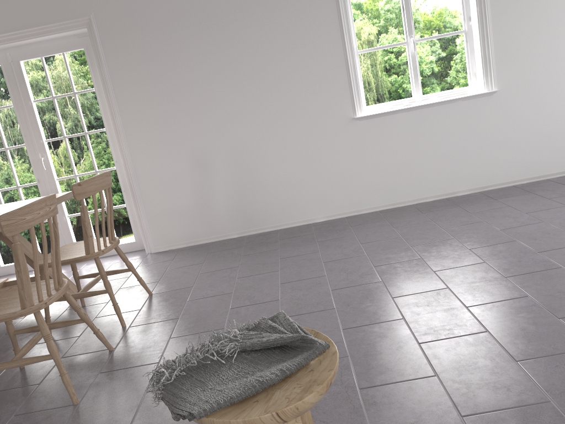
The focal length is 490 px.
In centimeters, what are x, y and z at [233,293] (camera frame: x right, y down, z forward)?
(-31, 52, 311)

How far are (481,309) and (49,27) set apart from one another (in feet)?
12.8

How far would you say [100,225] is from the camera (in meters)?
4.65

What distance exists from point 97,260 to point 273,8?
249 cm

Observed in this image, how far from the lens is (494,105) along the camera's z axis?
4.23 meters

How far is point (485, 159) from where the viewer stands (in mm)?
4335

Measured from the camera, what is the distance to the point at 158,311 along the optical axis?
3.07 metres

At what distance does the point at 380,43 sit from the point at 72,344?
3403 millimetres

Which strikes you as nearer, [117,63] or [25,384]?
[25,384]

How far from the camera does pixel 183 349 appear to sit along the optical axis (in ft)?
8.20

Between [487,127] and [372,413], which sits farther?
[487,127]

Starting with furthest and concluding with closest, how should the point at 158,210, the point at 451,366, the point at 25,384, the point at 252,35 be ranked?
the point at 158,210 > the point at 252,35 > the point at 25,384 > the point at 451,366

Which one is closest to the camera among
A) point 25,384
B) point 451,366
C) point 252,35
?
point 451,366

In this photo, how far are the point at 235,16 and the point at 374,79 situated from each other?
132cm

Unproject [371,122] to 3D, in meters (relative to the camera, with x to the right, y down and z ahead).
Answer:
(0.77, -0.78, 4.25)

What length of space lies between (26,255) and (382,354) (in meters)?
2.50

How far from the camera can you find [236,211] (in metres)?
4.41

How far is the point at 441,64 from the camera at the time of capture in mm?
4355

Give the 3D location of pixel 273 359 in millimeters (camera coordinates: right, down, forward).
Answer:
(-23, 390, 1293)

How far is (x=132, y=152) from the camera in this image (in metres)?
4.29

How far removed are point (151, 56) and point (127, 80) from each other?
0.96 feet

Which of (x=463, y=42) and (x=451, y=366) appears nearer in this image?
(x=451, y=366)

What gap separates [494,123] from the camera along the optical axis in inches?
168
